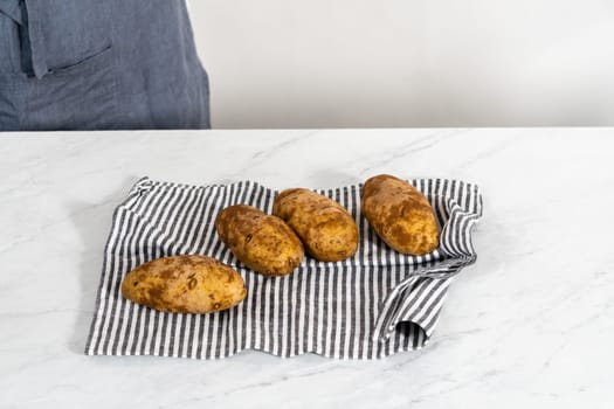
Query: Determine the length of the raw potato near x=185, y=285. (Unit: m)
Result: Approx. 0.13 m
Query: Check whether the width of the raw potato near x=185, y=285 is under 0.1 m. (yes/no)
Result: Yes
